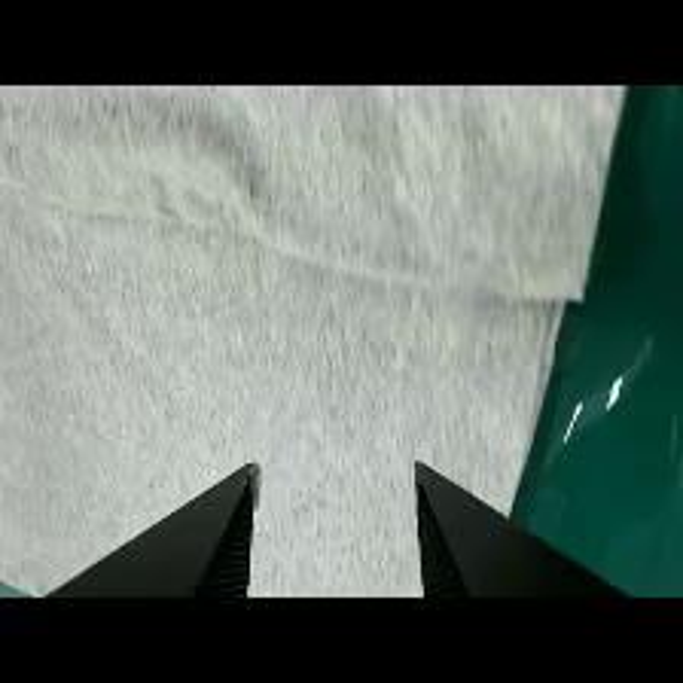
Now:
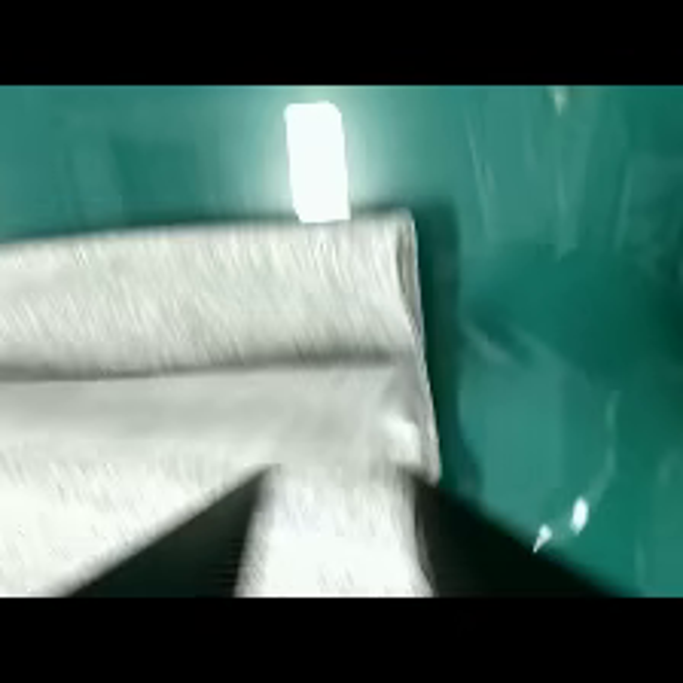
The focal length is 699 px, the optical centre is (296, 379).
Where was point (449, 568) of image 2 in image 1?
on the gripper
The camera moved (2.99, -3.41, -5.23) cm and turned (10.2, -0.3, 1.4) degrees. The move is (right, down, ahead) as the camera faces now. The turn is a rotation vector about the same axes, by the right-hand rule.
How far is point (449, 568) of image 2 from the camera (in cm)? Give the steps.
In image 1: it moves with the camera, so can't triangulate
Estimated depth ~ 13.3 cm
